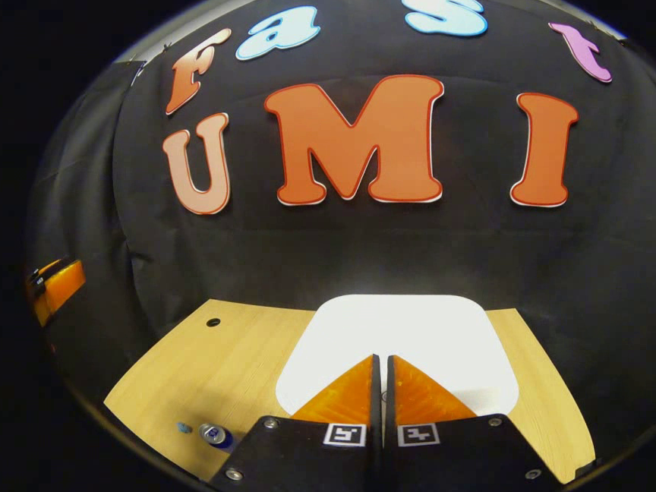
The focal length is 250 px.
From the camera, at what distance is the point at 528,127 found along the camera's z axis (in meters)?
0.303

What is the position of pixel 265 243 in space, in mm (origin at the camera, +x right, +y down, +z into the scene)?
(-175, -9, 660)

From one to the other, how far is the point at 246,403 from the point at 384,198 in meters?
0.609

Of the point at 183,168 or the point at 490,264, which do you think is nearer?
the point at 490,264

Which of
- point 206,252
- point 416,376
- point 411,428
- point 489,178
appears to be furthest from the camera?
point 206,252

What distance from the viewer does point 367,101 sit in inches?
15.28

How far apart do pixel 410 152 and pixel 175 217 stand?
2.568 feet

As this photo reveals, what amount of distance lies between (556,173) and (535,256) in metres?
0.241

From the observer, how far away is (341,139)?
17.52 inches

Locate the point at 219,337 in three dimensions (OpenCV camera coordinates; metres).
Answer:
(-0.369, 0.324, 0.685)

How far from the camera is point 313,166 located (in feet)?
1.638

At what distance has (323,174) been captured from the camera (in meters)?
0.502

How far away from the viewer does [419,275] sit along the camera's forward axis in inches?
21.89

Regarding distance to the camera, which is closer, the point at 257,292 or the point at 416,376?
the point at 416,376

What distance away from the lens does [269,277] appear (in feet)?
2.391

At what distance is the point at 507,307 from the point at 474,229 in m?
0.315

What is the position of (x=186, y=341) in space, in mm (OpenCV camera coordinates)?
(-503, 347, 662)

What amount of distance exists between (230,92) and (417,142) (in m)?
0.493

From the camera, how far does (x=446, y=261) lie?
1.691ft

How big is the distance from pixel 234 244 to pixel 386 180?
0.488m

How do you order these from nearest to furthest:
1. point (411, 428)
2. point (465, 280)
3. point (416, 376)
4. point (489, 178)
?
point (411, 428)
point (416, 376)
point (489, 178)
point (465, 280)

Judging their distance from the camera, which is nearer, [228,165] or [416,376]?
[416,376]

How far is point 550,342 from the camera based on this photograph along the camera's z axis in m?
0.433
